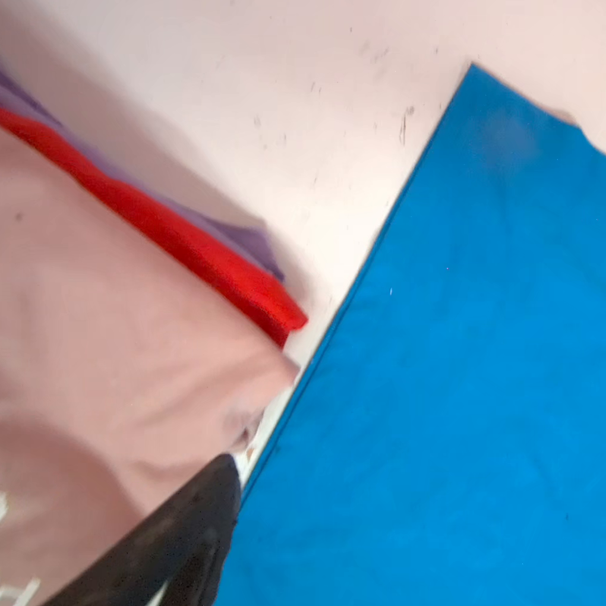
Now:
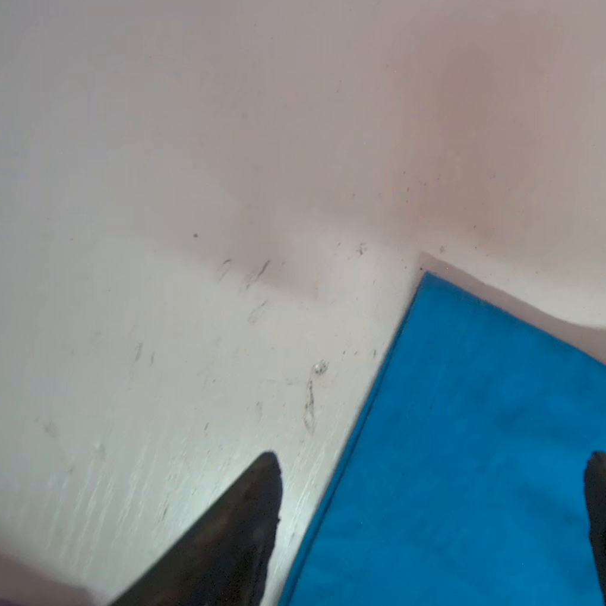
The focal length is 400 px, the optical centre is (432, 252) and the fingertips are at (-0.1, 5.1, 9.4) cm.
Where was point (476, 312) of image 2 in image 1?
[496, 90]
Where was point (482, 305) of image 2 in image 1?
[499, 86]
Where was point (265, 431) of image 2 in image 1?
[377, 140]
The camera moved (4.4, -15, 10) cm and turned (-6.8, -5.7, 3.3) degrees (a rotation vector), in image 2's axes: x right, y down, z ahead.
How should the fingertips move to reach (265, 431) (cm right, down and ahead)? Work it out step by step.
In image 1: (377, 140)
Lens distortion: small
With the camera's turn undone = (377, 140) rotated by (6.8, 5.7, -3.3) degrees = (408, 91)
Disparity in y = 91 - 431 = -340 px
Pixels from centre = 91 - 252 = -161 px
Depth = (focal length × move down - pixels from centre × move ahead) / disparity = (400 × (-15) - (-161) × 10) / (-340) = (-6000 - (-1610)) / (-340) = -4390 / (-340) = 12.9 cm
Right of the camera ≈ -5.4 cm
Down from the camera ≈ 5.4 cm
Offset = (right, down, depth) - fingertips = (-5.4, 5.4, 12.9) - (-0.1, 5.1, 9.4) = (-5.3, 0.3, 3.5) cm
Is that point where the fingertips would close? no
